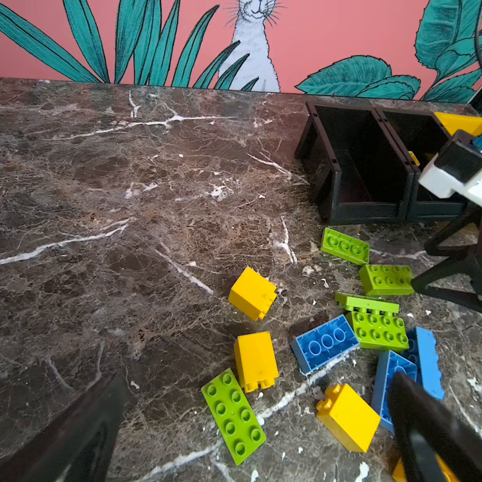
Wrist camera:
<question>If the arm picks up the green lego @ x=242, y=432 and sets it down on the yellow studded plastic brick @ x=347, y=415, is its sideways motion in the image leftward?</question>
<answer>no</answer>
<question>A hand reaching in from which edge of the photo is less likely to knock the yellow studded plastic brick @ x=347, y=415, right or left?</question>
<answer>left</answer>
